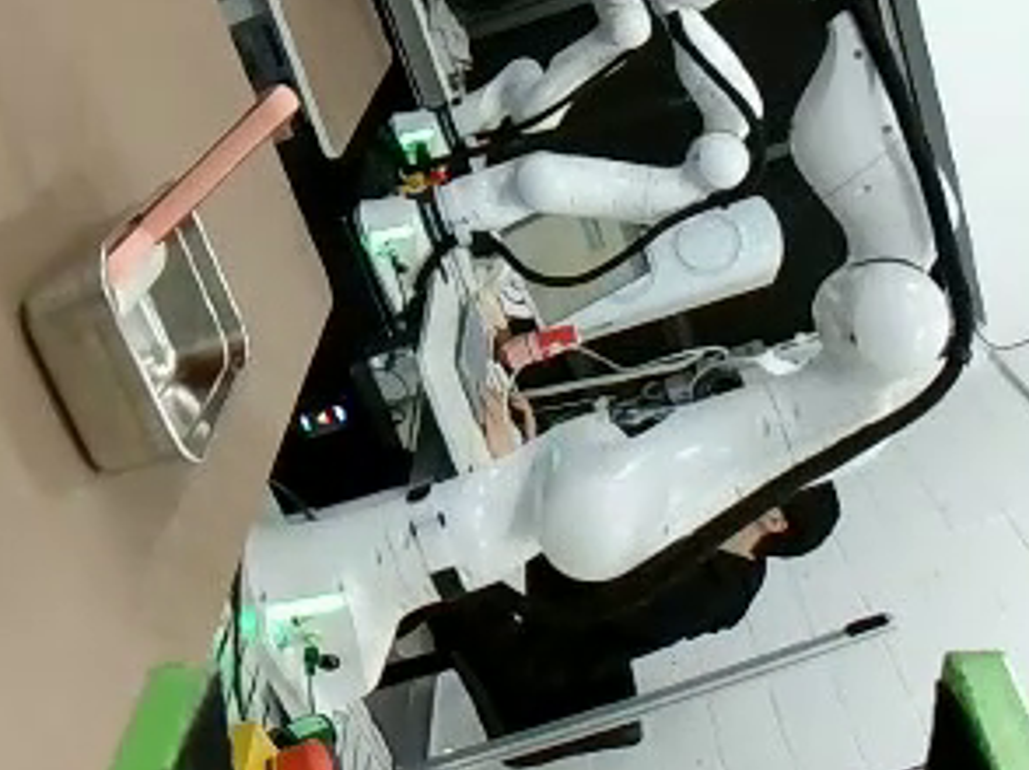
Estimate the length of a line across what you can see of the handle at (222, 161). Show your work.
Actual span ~ 13.6 cm
Endpoints: (106, 278), (292, 92)
Span in pixels = sqrt((292 - 106)**2 + (278 - 92)**2) = 263 px
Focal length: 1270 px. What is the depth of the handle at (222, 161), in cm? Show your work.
Distance = focal length * actual span / span in pixels = 1270 * 13.6 / 263 = 65.7 cm
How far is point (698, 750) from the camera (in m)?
3.565
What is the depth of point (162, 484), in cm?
71.5
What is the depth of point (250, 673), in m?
1.093
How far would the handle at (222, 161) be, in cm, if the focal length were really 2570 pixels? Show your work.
Distance = focal length * actual span / span in pixels = 2570 * 13.6 / 263 = 132.9 cm
